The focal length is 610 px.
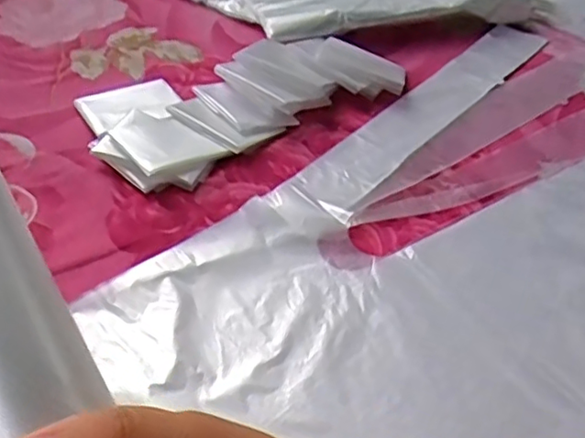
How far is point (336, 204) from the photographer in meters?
0.462

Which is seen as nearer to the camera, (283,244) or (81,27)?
(283,244)

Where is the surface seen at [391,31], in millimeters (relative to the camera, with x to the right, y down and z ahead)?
(102, -192, 626)

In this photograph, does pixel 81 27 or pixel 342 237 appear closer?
pixel 342 237

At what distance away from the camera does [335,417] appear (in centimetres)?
34.7

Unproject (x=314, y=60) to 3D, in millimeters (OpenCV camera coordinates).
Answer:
(21, -147, 566)

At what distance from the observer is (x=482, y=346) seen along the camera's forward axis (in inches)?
15.24

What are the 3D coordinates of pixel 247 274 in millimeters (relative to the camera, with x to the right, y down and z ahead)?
(-31, 38, 416)

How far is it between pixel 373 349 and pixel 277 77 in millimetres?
258

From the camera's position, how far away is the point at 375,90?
1.835ft

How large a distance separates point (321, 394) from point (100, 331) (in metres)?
0.139

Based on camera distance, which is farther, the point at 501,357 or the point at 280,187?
the point at 280,187

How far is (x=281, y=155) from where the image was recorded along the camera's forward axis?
0.503 metres

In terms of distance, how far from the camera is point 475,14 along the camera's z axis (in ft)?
2.190

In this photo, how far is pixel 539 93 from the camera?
614 millimetres

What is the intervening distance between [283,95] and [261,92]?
0.019m

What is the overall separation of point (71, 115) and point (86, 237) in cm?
14.0

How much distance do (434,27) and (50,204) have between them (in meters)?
0.433

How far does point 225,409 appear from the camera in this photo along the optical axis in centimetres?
34.5

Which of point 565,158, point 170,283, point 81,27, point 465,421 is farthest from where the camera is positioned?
point 81,27

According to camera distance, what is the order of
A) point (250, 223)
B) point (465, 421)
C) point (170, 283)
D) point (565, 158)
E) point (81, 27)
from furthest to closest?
1. point (81, 27)
2. point (565, 158)
3. point (250, 223)
4. point (170, 283)
5. point (465, 421)

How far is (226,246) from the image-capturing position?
42.6 cm

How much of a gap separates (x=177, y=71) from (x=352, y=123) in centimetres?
17.7
